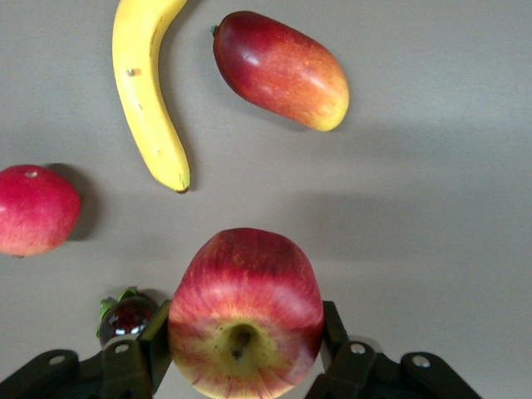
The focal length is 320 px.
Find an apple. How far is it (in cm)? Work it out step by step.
Location: (246, 312)
Endpoints: (169, 312), (322, 312)
Size in the image = 322 - 169 = 153 px
True size ~ 6.2 cm
Distance from the camera = focal length * true size / size in the image = 320 * 6.2 / 153 = 13.0 cm
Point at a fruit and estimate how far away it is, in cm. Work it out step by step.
Location: (39, 203)
Endpoints: (40, 166), (40, 253)
Size in the image = 253 - 166 = 87 px
True size ~ 7.5 cm
Distance from the camera = focal length * true size / size in the image = 320 * 7.5 / 87 = 27.6 cm
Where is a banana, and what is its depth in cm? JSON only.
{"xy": [143, 21], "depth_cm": 25.1}
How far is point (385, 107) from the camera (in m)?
0.294
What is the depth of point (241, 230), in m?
0.157
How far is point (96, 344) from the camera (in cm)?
36.3
